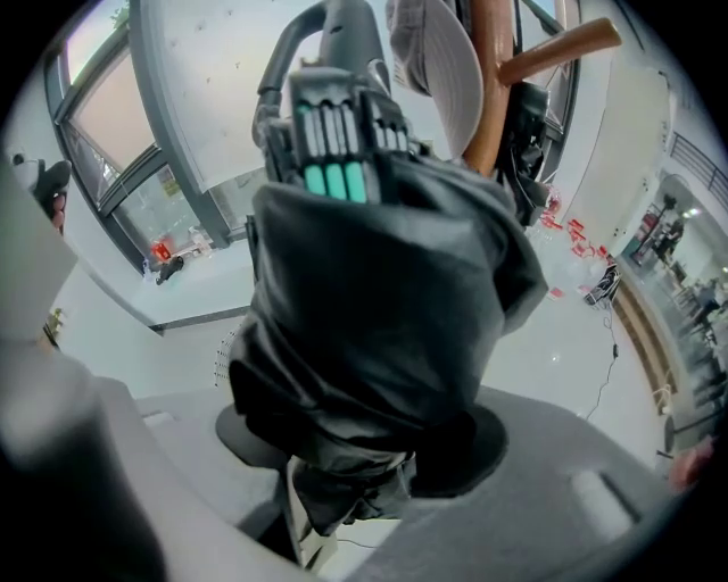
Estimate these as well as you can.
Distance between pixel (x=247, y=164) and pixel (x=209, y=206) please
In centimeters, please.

I get 34.7cm.

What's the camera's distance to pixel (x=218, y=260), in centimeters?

Close to 83.7cm.

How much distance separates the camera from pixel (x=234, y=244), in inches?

Approximately 36.1in.

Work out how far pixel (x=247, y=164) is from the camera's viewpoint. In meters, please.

I'd estimate 0.694m.

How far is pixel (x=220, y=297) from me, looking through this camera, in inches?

Estimated at 35.0in.

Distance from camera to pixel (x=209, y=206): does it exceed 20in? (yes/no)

yes

